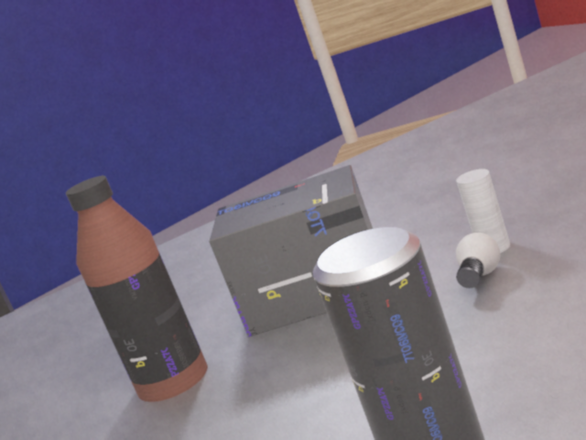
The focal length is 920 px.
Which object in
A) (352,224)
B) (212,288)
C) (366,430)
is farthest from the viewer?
(212,288)

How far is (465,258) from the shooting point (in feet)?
2.14

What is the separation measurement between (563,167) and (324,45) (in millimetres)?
1213

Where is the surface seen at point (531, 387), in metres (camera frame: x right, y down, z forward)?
(0.135, 0.095, 0.525)

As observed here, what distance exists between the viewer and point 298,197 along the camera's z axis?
707 millimetres

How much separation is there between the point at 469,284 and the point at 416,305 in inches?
9.07

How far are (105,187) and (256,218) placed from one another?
121 mm

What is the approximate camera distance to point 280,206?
2.300 feet

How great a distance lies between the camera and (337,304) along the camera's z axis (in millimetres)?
425

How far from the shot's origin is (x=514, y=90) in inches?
42.72

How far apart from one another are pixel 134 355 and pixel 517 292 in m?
0.27

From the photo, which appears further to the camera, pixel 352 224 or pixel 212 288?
pixel 212 288

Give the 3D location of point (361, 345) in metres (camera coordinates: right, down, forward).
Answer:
(0.032, 0.058, 0.428)

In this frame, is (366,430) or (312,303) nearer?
(366,430)

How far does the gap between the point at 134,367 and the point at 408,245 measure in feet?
1.00

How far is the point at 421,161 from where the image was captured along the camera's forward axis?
96.1 centimetres

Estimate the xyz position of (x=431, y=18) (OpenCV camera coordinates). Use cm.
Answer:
(28.7, -41.7, 191.1)

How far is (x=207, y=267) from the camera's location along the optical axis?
0.89 metres

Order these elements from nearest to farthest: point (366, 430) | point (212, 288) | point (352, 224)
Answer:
point (366, 430) → point (352, 224) → point (212, 288)

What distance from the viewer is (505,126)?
0.97 metres

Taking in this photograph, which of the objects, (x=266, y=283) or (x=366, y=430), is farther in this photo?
(x=266, y=283)

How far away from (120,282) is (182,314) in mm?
58

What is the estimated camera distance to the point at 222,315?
2.521 feet
